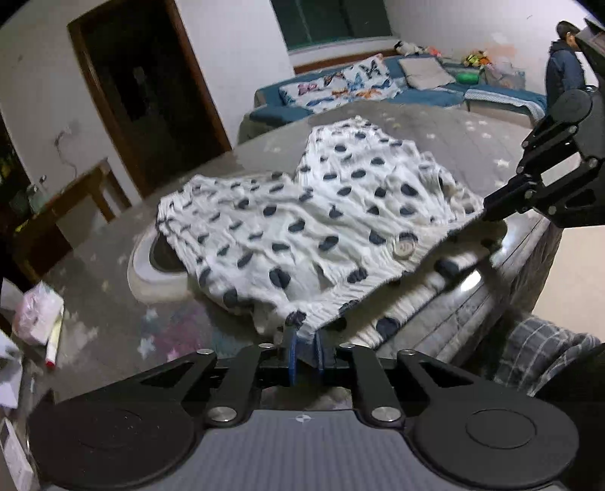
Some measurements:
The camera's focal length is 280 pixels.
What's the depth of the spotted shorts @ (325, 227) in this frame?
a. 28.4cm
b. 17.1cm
a
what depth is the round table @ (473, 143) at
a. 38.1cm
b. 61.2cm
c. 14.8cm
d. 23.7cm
a
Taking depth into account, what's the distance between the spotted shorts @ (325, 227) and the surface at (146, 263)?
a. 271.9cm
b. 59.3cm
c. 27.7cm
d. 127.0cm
c
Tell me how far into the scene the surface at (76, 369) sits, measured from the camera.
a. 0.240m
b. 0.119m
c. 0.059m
a
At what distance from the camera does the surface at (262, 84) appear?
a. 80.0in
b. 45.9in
a
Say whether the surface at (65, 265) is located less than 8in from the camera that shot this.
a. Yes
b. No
b
